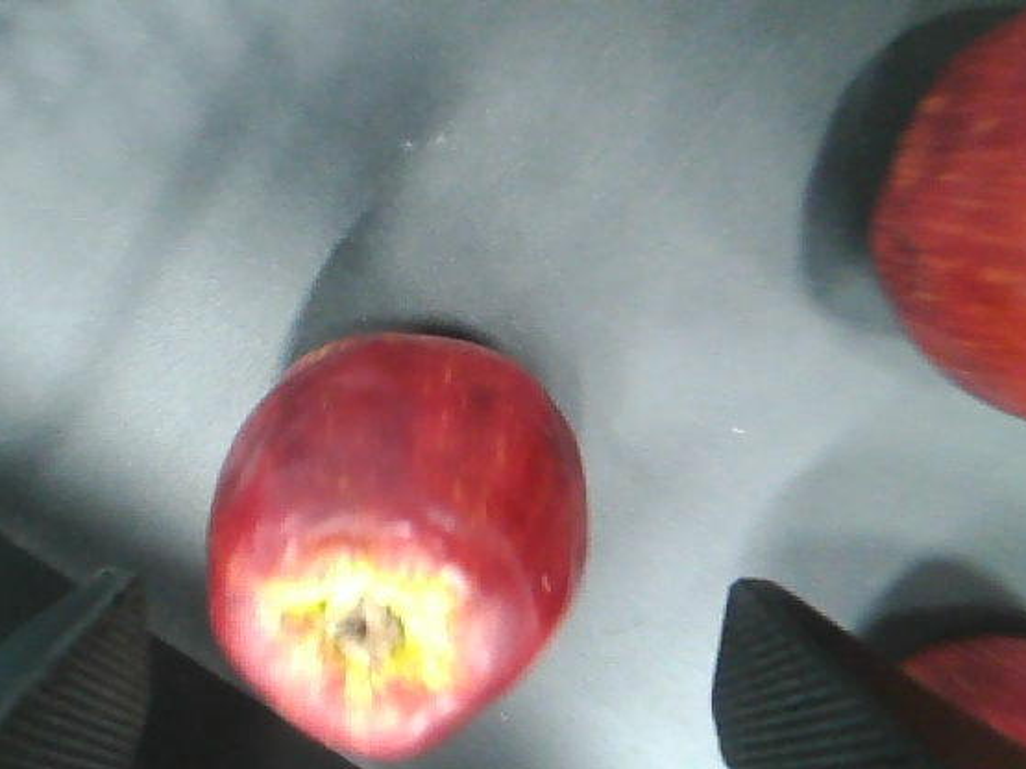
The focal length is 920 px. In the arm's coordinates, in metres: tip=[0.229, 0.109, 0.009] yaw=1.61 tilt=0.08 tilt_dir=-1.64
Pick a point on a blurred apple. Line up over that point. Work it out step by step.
Blurred apple: at (400, 537)
Spot straight below the gripper: (463, 510)
Offset right in the image: about -0.010 m
Offset up in the image: about -0.004 m
Image right, in the arm's axes = (cos(yaw), sin(yaw)) = (cos(1.61), sin(1.61)) = (-0.039, 0.999)
Image up, in the arm's axes = (-sin(yaw), cos(yaw)) = (-0.999, -0.039)
Move = offset right * image right + offset up * image up = -0.010 * (-0.039, 0.999) + (-0.004) * (-0.999, -0.039) = (0.004, -0.010) m
Target = tip + move = (0.229, 0.109) + (0.004, -0.010) = (0.233, 0.099) m
Length of the move = sqrt(0.004^2 + (-0.010)^2) = 0.011 m
Lined up before moving (within 0.02 m)? 0.011 < 0.02, so yes
